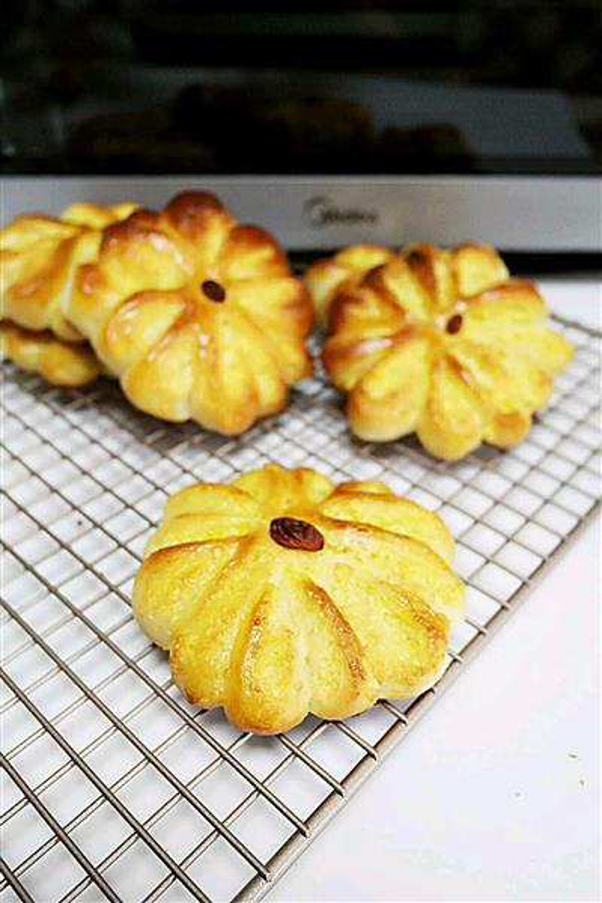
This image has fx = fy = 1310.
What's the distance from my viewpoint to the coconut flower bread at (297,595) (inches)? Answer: That's 15.5 in.
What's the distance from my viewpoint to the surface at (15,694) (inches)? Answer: That's 15.3 in.
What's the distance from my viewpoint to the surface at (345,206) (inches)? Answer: That's 21.9 in.
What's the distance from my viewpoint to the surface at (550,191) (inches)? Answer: That's 21.7 in.
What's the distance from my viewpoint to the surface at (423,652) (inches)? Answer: That's 15.3 in.
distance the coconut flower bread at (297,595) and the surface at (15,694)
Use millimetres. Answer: Estimated: 89 mm.
